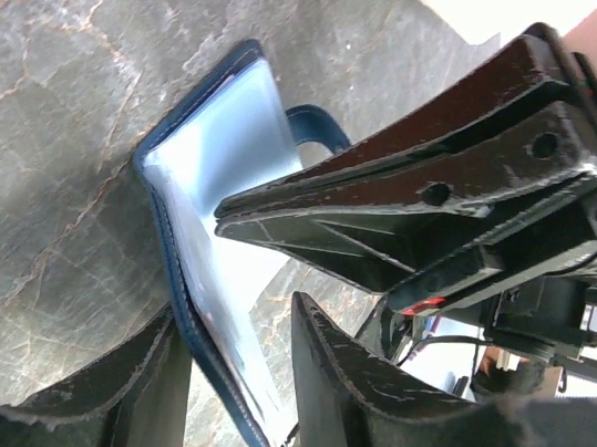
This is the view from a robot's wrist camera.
Check which of pixel (44, 179) and pixel (564, 280) is farther from the camera. Reply in plain English. -> Probably pixel (564, 280).
How far does pixel (475, 195) lie from the point of view of this shot? Reply in plain English. -> Approximately 0.15 m.
Check whether the distance from the camera to pixel (595, 138) is below 0.095 m. Return a boolean. -> false
What's the depth of pixel (425, 314) in this frame? Reply in plain English. -> The depth is 0.21 m.
